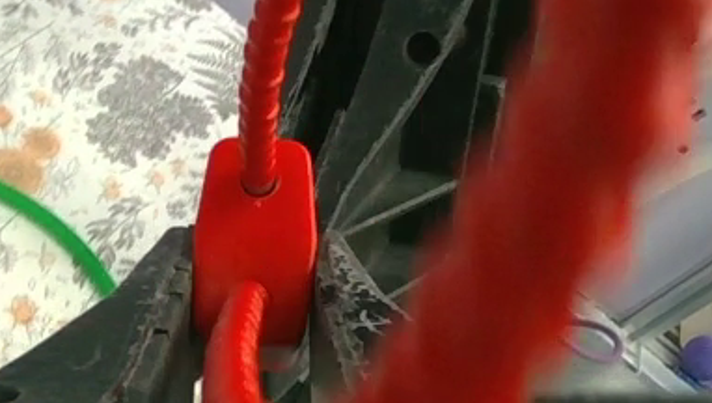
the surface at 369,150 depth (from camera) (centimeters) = 17.2
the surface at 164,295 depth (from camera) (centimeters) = 10.5
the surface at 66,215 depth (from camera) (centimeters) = 58.1
